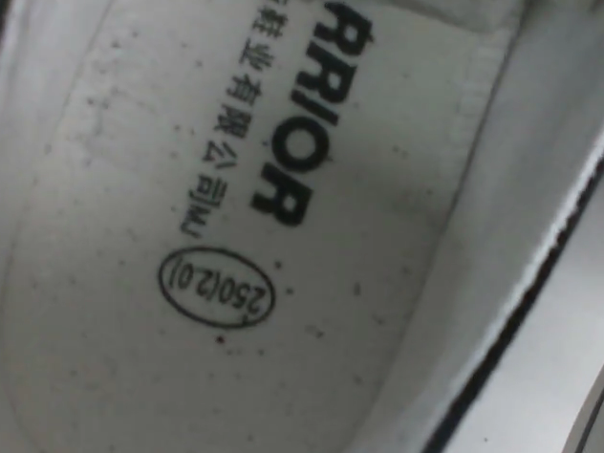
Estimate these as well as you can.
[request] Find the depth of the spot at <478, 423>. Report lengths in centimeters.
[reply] 22.1
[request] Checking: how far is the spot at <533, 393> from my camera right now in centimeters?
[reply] 22.4
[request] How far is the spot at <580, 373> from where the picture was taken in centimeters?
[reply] 22.6
